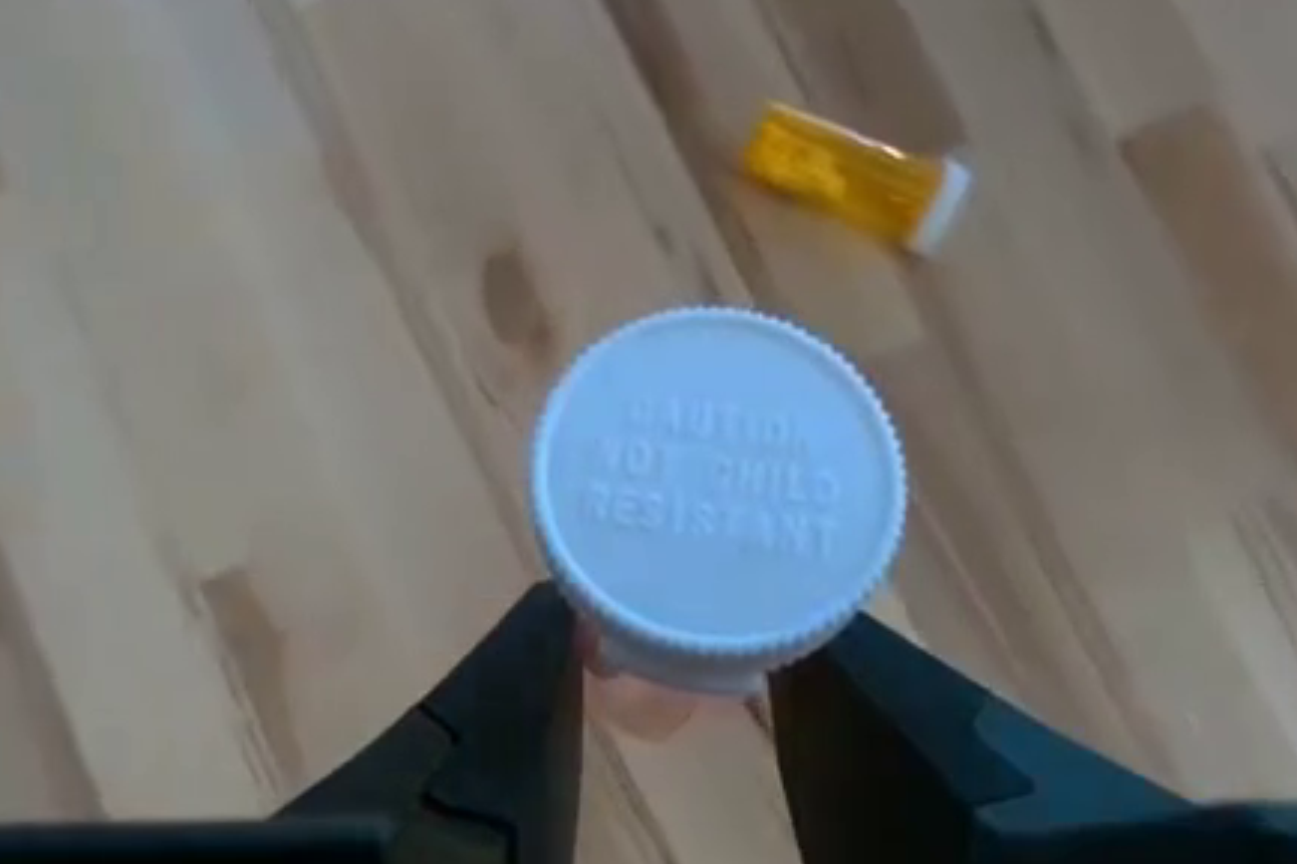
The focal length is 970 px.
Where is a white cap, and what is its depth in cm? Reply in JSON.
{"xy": [721, 494], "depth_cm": 6.9}
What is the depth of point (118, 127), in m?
0.28
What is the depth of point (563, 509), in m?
0.07
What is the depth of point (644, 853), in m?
0.27
